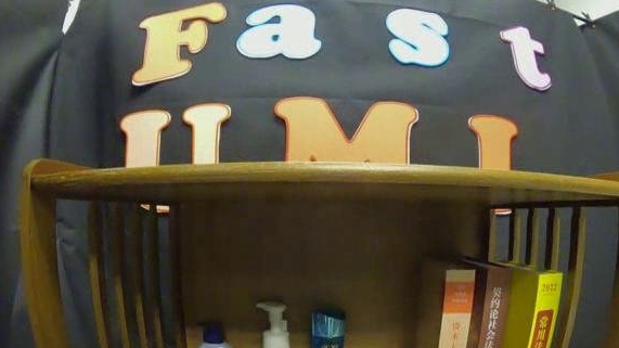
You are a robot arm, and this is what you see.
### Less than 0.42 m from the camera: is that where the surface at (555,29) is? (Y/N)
N

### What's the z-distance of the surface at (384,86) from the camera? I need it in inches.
approx. 38.0 in

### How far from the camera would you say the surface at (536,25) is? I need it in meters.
approx. 0.985 m

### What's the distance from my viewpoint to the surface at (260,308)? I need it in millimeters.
approx. 555 mm

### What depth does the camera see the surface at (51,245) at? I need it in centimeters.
approx. 25.1 cm

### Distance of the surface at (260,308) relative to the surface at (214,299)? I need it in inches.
approx. 3.3 in

